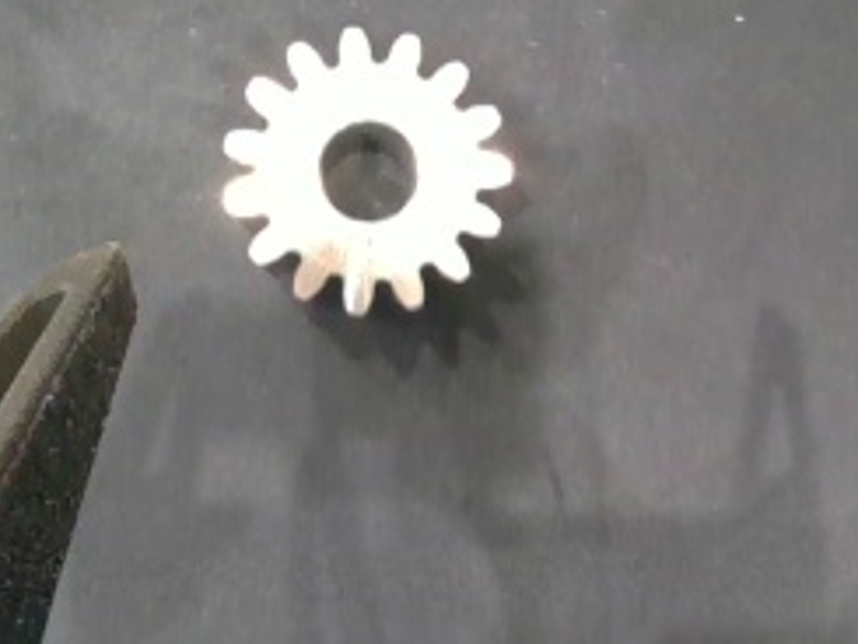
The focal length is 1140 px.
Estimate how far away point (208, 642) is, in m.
0.19
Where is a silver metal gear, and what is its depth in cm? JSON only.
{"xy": [369, 96], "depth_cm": 16.6}
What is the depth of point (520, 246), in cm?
19.7
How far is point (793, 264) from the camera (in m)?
0.20
